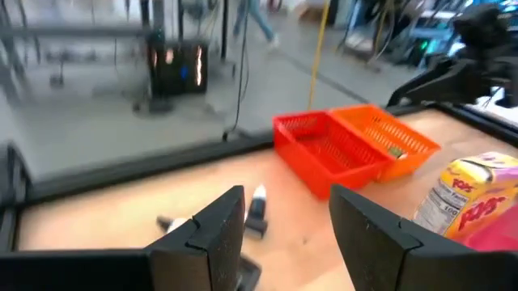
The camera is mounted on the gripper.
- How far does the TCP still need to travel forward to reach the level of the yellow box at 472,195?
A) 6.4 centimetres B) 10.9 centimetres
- B)
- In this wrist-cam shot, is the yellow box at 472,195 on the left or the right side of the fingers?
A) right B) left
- A)
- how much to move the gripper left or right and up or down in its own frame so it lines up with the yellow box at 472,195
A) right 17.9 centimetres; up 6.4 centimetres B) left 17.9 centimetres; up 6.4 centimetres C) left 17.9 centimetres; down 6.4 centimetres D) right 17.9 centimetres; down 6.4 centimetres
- D)
